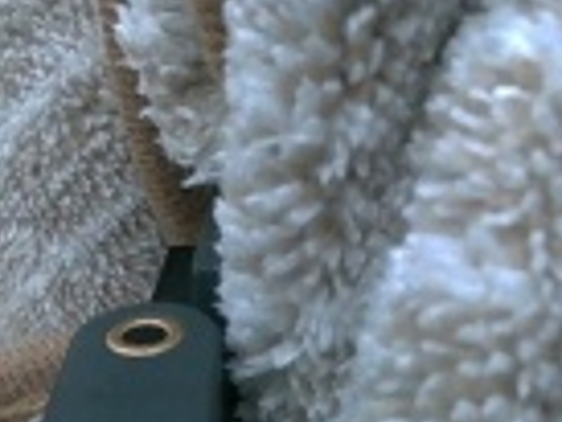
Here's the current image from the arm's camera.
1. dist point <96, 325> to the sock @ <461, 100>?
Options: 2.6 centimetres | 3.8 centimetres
3.8 centimetres
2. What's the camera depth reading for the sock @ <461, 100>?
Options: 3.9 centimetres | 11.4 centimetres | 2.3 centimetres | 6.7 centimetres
6.7 centimetres
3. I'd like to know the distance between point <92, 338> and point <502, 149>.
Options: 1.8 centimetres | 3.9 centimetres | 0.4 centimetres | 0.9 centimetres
3.9 centimetres
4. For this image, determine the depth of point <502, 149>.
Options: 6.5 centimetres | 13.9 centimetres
6.5 centimetres
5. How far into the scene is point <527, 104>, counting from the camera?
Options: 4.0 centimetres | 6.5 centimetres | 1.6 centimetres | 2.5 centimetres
6.5 centimetres
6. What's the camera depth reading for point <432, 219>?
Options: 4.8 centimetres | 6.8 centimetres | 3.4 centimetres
6.8 centimetres
